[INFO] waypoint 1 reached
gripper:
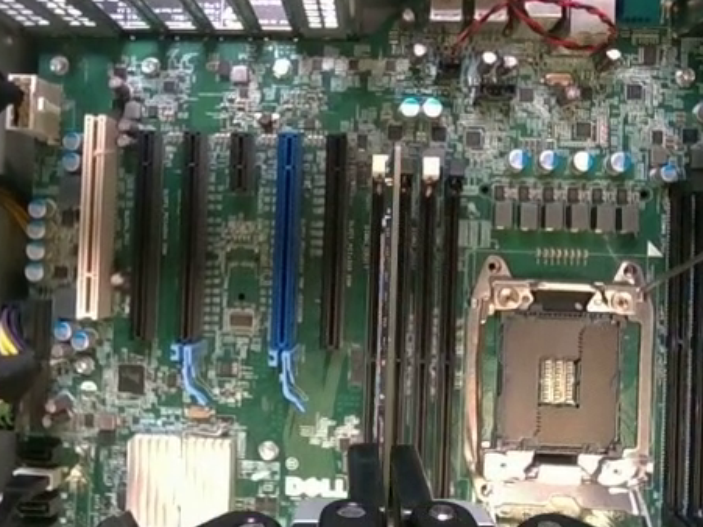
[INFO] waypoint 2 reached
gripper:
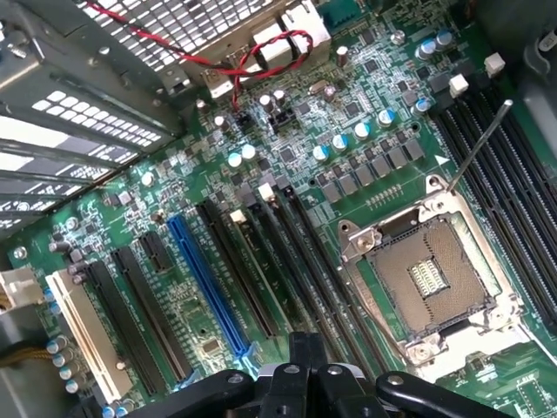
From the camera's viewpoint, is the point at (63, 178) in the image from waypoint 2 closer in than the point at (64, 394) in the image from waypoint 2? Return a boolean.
true
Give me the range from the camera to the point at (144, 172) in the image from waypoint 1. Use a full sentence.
The point at (144, 172) in the image from waypoint 1 lies at roughly 25.5 cm from the camera.
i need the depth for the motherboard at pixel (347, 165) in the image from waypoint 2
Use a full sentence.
The camera's distance to the motherboard at pixel (347, 165) in the image from waypoint 2 comes out to 20.0 cm.
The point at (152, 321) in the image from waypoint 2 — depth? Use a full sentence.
The point at (152, 321) in the image from waypoint 2 has a depth from the camera of 20.5 cm.
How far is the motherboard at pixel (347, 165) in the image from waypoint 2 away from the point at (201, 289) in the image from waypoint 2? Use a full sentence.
The actual distance between the motherboard at pixel (347, 165) in the image from waypoint 2 and the point at (201, 289) in the image from waypoint 2 is close to 11.2 cm.
